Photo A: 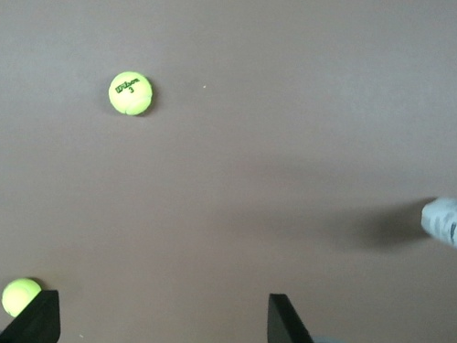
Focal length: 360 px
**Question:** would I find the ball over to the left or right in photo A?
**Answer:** Left.

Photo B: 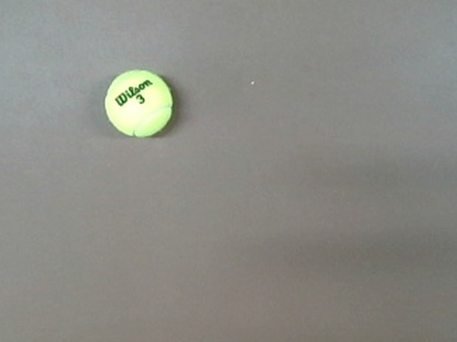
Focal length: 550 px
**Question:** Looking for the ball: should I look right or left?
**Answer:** Left.

